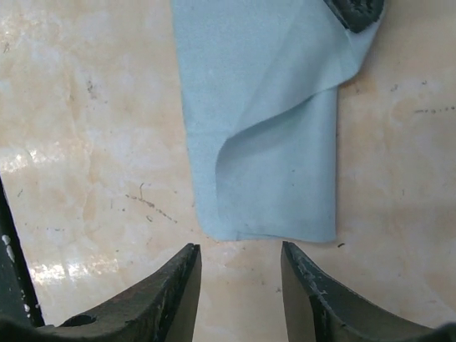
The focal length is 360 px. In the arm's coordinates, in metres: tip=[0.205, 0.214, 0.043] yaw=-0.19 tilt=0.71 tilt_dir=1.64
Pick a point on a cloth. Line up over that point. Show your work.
Cloth: pixel (268, 52)
Spot straight below the gripper: (256, 231)
Gap right in the image ≈ 0.006 m
Gap up in the image ≈ 0.085 m
Image right, in the arm's axes = (cos(yaw), sin(yaw)) = (cos(-0.19), sin(-0.19)) = (0.982, -0.189)
Image up, in the arm's axes = (-sin(yaw), cos(yaw)) = (0.189, 0.982)
Move = gap right × image right + gap up × image up = 0.006 × (0.982, -0.189) + 0.085 × (0.189, 0.982) = (0.022, 0.082) m
Target = tip + move = (0.205, 0.214) + (0.022, 0.082) = (0.227, 0.296) m
Length of the move = √(0.022² + 0.082²) = 0.085 m
Lined up to begin with (within 0.02 m)? 0.085 ≥ 0.02, so no
